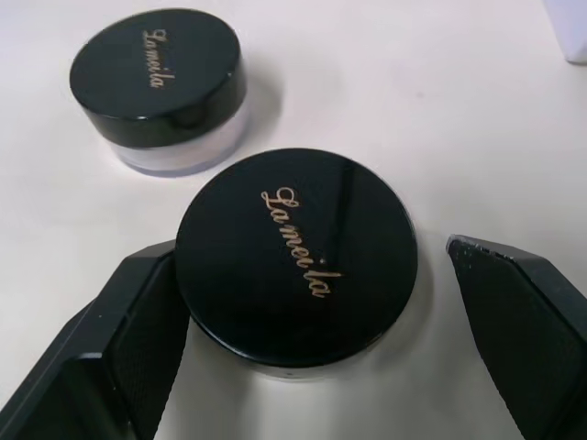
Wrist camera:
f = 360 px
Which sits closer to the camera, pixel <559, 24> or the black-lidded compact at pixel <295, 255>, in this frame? The black-lidded compact at pixel <295, 255>.
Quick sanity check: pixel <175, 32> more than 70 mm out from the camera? Yes.
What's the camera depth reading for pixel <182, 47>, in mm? 106 mm.
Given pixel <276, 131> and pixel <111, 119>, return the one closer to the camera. Pixel <111, 119>.
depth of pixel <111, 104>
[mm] 98 mm.
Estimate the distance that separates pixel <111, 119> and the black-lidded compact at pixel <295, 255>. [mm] 63 mm.
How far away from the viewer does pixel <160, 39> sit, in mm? 108 mm.
